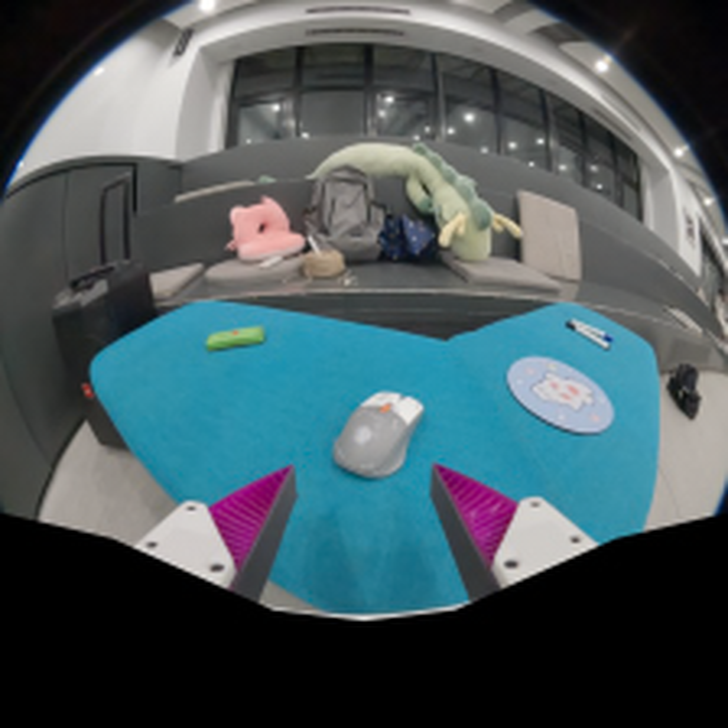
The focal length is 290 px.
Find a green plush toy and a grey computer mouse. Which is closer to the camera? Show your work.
Green plush toy: pixel (437, 186), depth ≈ 102.8 cm
Grey computer mouse: pixel (375, 440), depth ≈ 25.6 cm
Compare the depths: 25.6 < 102.8
Answer: grey computer mouse
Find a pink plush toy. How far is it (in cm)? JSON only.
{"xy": [261, 232], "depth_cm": 112.2}
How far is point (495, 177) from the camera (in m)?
1.503
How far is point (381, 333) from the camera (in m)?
0.545
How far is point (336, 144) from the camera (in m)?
1.398
